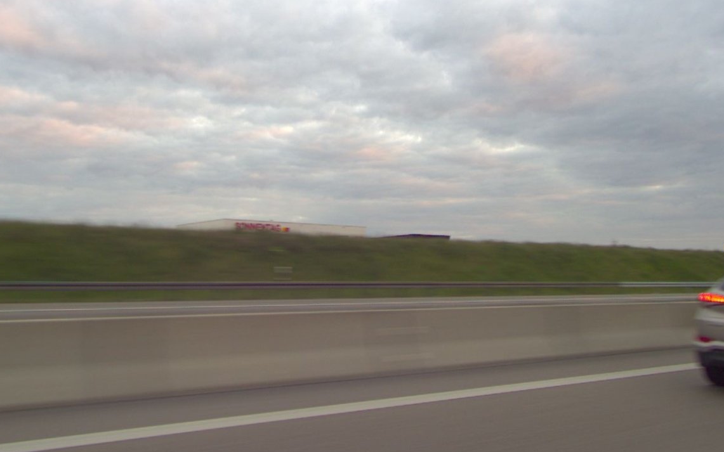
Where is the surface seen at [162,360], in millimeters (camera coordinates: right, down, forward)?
(-2118, 1372, 6399)

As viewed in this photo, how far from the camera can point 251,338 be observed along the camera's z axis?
7.08 meters

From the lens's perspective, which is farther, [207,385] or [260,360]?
[260,360]

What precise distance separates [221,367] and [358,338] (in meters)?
1.94

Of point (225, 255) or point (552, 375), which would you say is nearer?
point (552, 375)

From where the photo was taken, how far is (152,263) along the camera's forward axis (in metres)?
29.1

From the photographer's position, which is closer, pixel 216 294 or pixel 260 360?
pixel 260 360

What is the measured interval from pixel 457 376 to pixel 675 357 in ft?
9.73

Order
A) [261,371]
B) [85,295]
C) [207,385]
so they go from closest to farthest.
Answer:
[207,385]
[261,371]
[85,295]

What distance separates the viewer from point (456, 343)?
8927mm

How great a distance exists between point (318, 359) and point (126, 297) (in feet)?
62.1

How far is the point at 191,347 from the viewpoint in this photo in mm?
6586

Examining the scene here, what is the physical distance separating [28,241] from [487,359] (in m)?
24.6

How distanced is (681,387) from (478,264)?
123ft

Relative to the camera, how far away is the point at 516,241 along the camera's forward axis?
50851mm

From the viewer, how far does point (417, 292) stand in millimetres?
34528

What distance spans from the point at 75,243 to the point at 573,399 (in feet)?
86.6

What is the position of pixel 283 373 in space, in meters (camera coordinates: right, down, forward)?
(-0.92, 1.63, 7.10)

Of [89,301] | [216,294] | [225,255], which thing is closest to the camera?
[89,301]

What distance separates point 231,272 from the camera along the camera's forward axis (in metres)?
31.2

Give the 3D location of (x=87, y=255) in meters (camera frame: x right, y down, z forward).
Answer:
(-12.60, 1.25, 27.45)

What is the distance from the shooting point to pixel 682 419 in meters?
6.36

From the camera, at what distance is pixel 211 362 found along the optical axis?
6.71m
